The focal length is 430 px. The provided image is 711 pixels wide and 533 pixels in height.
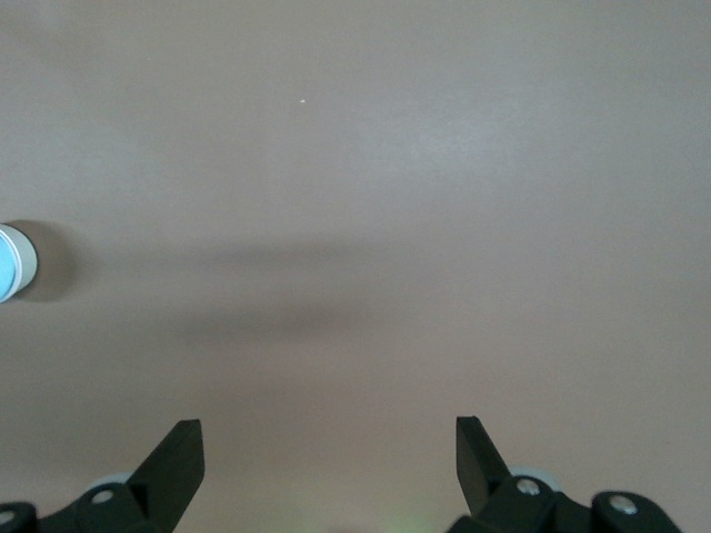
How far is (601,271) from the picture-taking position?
599 mm

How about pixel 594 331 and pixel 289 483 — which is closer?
pixel 594 331

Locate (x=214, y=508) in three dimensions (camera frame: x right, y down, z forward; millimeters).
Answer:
(-231, 387, 687)

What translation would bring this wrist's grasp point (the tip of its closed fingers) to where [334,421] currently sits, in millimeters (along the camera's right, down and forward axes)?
(-25, 173, 489)

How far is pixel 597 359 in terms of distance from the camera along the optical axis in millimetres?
623

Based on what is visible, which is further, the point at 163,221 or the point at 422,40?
the point at 163,221

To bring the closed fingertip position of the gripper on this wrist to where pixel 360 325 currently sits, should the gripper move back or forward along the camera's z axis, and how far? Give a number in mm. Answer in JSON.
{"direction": "forward", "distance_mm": 463}

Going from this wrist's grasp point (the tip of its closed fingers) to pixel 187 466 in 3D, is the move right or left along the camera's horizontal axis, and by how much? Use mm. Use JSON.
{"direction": "left", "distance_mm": 44}

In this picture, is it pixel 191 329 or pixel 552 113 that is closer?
pixel 552 113

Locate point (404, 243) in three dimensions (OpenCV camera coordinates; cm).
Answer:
(6.5, -3.4, 60.5)

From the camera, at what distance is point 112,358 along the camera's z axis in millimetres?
650

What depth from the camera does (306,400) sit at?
2.128 ft

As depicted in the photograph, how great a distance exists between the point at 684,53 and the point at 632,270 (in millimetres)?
283

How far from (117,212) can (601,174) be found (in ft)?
2.220

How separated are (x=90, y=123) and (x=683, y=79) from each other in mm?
793

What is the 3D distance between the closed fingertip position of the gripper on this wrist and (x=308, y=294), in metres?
0.463

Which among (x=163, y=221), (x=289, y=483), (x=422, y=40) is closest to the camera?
(x=422, y=40)

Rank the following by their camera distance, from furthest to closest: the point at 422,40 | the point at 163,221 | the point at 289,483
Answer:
the point at 289,483 → the point at 163,221 → the point at 422,40

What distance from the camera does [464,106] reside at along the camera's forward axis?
1.862 ft

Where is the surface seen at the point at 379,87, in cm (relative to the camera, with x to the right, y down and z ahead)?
(2.8, -24.0, 56.8)

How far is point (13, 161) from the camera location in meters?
0.605

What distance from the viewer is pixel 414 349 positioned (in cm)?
63.0

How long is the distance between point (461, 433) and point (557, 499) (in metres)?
0.040

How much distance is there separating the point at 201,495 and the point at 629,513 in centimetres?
73.9

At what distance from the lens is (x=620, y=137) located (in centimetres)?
56.5

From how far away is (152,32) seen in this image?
56.9 cm

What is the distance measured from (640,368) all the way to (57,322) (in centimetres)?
87.1
